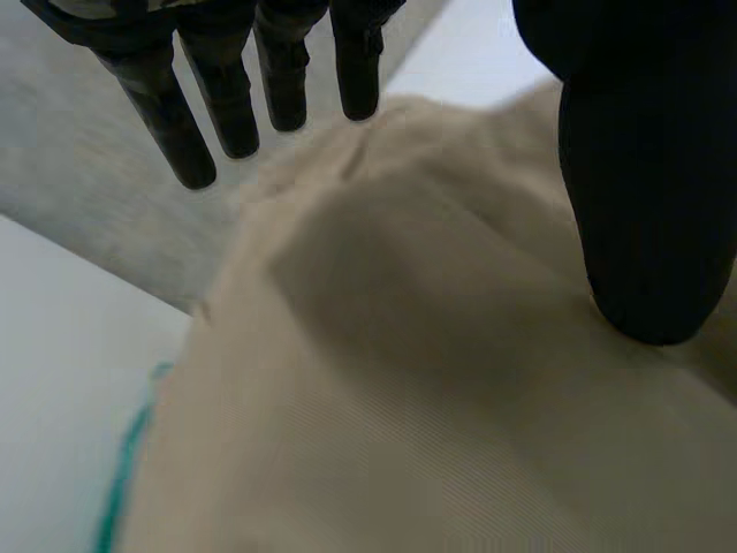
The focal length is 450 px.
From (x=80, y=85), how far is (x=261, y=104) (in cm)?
17.7

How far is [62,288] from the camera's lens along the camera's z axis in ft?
1.283

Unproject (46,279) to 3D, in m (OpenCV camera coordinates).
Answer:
(-0.280, -0.001, 0.388)

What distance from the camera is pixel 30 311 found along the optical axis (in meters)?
0.337

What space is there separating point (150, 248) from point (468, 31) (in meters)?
0.406

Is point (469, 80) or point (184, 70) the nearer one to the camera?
point (469, 80)

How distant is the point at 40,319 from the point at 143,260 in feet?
0.601

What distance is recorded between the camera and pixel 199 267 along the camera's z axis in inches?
21.16

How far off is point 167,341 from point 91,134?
9.00 inches

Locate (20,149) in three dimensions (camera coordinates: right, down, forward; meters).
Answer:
(-0.344, -0.129, 0.441)

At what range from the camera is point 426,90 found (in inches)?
16.76

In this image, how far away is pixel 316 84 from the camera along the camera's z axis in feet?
1.705

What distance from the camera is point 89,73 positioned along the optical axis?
1.448 feet

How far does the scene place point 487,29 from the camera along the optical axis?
0.395m

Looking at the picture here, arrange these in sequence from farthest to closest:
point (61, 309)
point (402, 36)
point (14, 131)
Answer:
1. point (402, 36)
2. point (14, 131)
3. point (61, 309)

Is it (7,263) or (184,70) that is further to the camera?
(184,70)

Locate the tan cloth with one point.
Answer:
(403, 381)

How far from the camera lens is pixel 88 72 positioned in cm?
44.1
